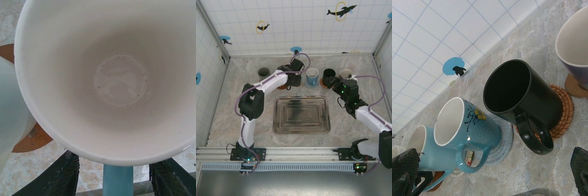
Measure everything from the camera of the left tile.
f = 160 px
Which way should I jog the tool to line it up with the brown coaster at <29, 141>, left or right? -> Left.
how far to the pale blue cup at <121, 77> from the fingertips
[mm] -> 67 mm.
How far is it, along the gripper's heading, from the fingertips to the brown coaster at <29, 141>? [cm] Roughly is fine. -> 5 cm.
